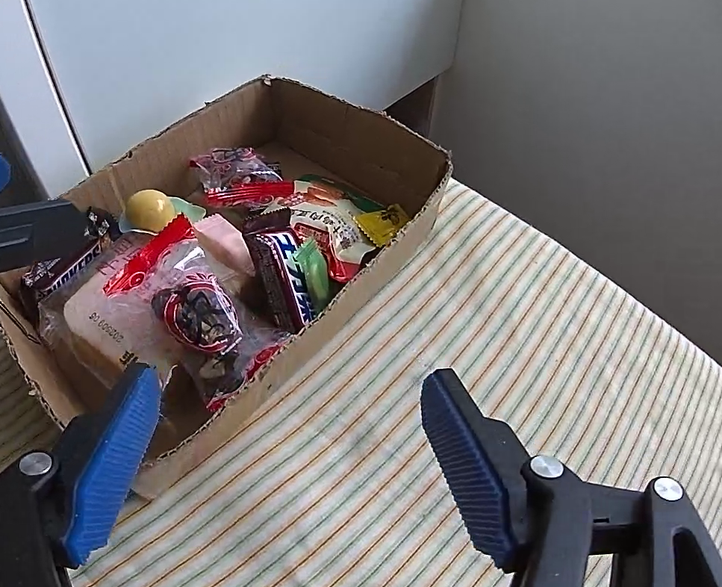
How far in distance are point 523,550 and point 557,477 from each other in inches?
0.65

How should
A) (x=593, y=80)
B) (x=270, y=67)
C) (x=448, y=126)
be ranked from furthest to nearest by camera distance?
(x=448, y=126) > (x=593, y=80) > (x=270, y=67)

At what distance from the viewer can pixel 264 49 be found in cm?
38.0

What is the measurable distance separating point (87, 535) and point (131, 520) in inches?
6.52

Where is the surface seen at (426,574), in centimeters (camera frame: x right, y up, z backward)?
(3.8, -13.9, -19.6)

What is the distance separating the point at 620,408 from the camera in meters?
0.255

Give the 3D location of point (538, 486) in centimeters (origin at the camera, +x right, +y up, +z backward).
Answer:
(3.4, -3.6, -7.5)

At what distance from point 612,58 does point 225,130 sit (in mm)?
558

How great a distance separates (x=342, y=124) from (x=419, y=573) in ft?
0.943

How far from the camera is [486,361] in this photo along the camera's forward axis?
267 millimetres

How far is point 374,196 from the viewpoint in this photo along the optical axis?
0.330 metres

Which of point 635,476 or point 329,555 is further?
point 635,476

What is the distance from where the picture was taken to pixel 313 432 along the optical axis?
0.770ft

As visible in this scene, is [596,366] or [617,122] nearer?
[596,366]

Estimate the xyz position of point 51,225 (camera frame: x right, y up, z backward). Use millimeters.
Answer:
(-92, 19, -114)

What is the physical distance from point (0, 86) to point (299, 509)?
0.300 meters

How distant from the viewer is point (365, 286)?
24.1cm

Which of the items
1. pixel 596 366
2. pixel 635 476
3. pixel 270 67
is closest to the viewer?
pixel 635 476

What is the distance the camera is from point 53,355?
227mm

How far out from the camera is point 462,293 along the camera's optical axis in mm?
293

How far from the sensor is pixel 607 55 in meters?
0.529

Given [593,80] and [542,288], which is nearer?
[542,288]

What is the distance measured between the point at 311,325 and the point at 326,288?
0.162 ft
